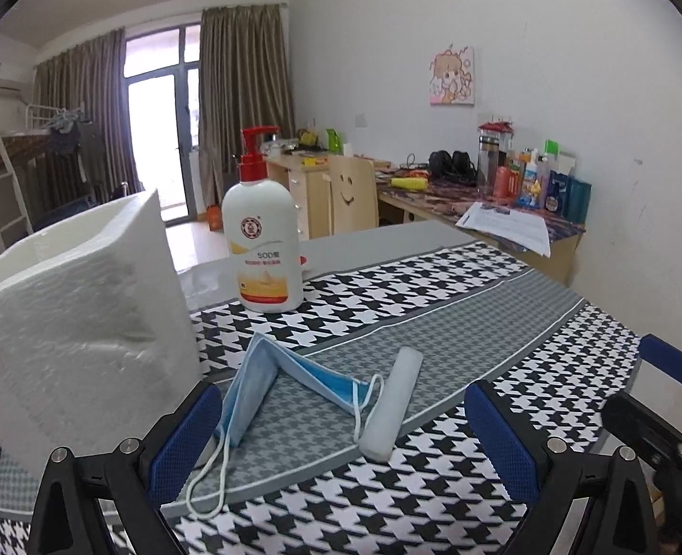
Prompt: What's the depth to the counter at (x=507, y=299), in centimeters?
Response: 34.2

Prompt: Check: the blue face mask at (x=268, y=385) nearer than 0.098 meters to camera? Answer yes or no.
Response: No

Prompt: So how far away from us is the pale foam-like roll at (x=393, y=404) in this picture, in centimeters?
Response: 20.1

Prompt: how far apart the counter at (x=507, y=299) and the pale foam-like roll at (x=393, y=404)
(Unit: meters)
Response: 0.238

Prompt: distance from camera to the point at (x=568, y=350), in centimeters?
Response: 24.8

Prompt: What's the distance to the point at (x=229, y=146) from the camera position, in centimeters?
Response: 300.7

